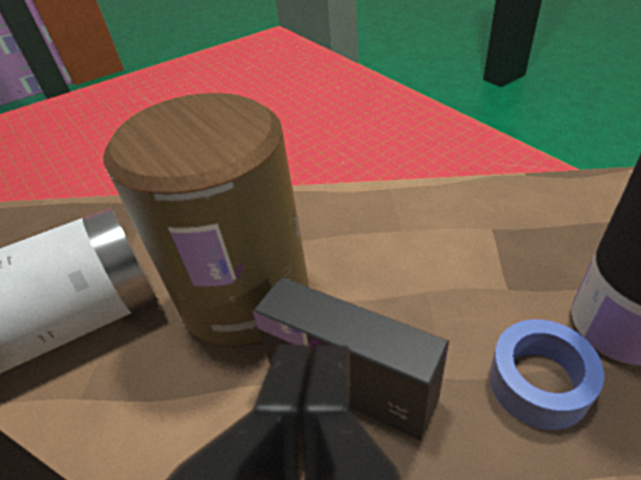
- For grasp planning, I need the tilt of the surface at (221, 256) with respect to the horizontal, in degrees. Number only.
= 90
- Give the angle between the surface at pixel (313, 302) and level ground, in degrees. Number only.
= 0
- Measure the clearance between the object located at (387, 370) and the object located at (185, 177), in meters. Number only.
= 0.007
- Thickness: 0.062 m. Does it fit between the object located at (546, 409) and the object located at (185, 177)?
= yes
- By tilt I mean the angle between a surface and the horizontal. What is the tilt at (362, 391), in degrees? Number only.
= 90
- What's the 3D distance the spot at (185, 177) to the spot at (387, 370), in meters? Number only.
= 0.106
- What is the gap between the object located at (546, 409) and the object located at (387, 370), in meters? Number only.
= 0.027
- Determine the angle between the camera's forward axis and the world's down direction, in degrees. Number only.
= 47
